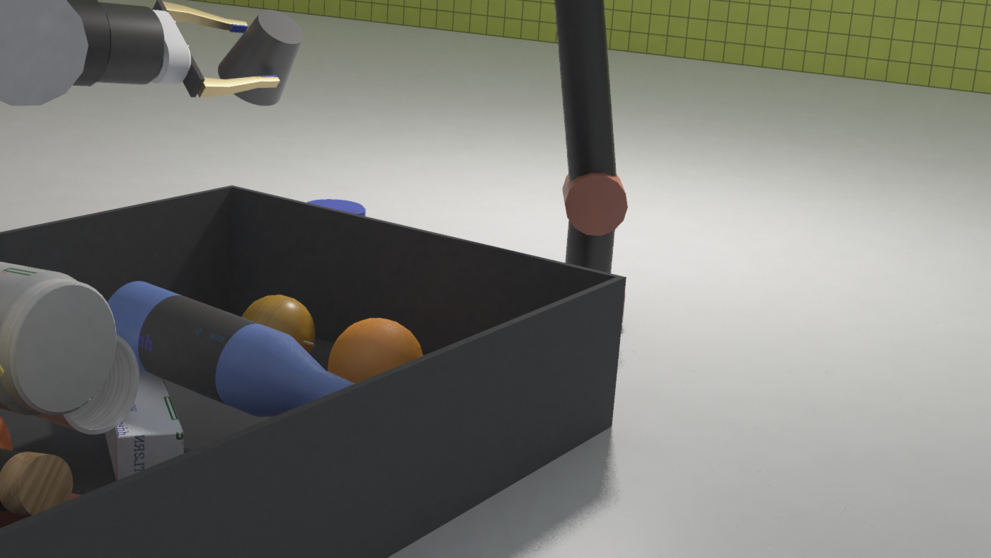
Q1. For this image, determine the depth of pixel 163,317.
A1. 977 mm

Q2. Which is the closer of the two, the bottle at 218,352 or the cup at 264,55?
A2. The bottle

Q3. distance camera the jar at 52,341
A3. 784 mm

